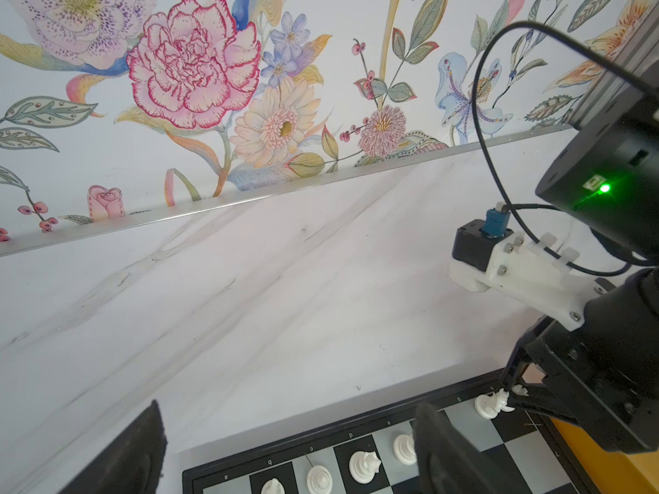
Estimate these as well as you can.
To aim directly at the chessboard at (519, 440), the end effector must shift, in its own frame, down.
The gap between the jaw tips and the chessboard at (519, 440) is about 27.2 cm.
